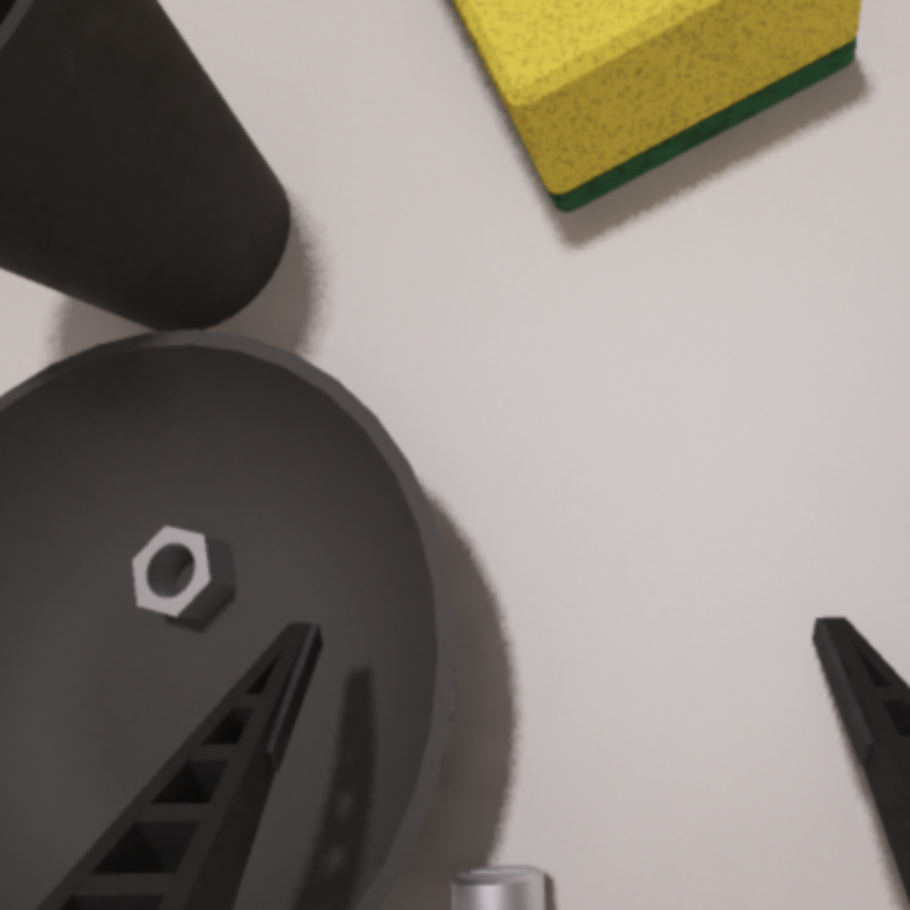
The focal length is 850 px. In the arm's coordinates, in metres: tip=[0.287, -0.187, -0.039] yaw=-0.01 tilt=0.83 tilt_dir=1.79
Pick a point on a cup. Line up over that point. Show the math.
Cup: pixel (86, 152)
Going straight down, the gripper lands at: (584, 637)
Gap right in the picture: about -0.068 m
Gap up in the picture: about 0.074 m
Picture right, in the arm's axes = (cos(yaw), sin(yaw)) = (cos(-0.01), sin(-0.01)) = (1.000, -0.010)
Picture up, in the arm's axes = (-sin(yaw), cos(yaw)) = (0.010, 1.000)
Move = gap right * picture right + gap up * picture up = -0.068 * (1.000, -0.010) + 0.074 * (0.010, 1.000) = (-0.067, 0.075) m
Goal = tip + move = (0.287, -0.187) + (-0.067, 0.075) = (0.220, -0.112) m
Distance to move = sqrt((-0.067)^2 + 0.075^2) = 0.101 m
Lined up already (within 0.02 m)? 0.101 >= 0.02, so no
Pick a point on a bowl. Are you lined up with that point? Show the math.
Bowl: pixel (125, 681)
Going straight down, the gripper lands at: (584, 637)
Gap right in the picture: about -0.093 m
Gap up in the picture: about -0.007 m
Picture right, in the arm's axes = (cos(yaw), sin(yaw)) = (cos(-0.01), sin(-0.01)) = (1.000, -0.010)
Picture up, in the arm's axes = (-sin(yaw), cos(yaw)) = (0.010, 1.000)
Move = gap right * picture right + gap up * picture up = -0.093 * (1.000, -0.010) + (-0.007) * (0.010, 1.000) = (-0.093, -0.006) m
Goal = tip + move = (0.287, -0.187) + (-0.093, -0.006) = (0.194, -0.193) m
Distance to move = sqrt((-0.093)^2 + (-0.006)^2) = 0.093 m
Lined up (within 0.02 m)? 0.093 >= 0.02, so no
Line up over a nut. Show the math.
Nut: pixel (166, 565)
Going straight down, the gripper lands at: (584, 637)
Gap right in the picture: about -0.084 m
Gap up in the picture: about 0.015 m
Picture right, in the arm's axes = (cos(yaw), sin(yaw)) = (cos(-0.01), sin(-0.01)) = (1.000, -0.010)
Picture up, in the arm's axes = (-sin(yaw), cos(yaw)) = (0.010, 1.000)
Move = gap right * picture right + gap up * picture up = -0.084 * (1.000, -0.010) + 0.015 * (0.010, 1.000) = (-0.084, 0.016) m
Goal = tip + move = (0.287, -0.187) + (-0.084, 0.016) = (0.203, -0.171) m
Distance to move = sqrt((-0.084)^2 + 0.016^2) = 0.086 m
Lined up already (within 0.02 m)? 0.086 >= 0.02, so no
